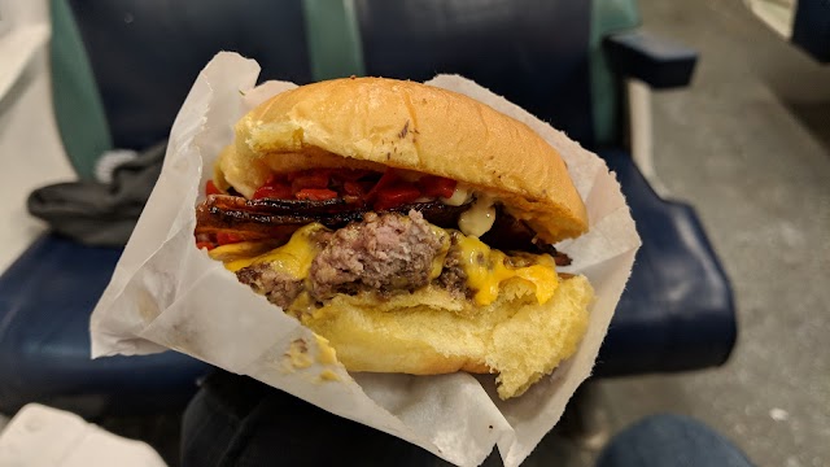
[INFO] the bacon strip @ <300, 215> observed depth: 33 centimeters.
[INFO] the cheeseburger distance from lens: 32 centimeters.
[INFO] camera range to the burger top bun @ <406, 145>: 32 centimeters.
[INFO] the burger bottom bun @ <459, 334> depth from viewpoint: 34 centimeters.
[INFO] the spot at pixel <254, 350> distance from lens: 31 centimeters.
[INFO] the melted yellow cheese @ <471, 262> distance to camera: 34 centimeters.
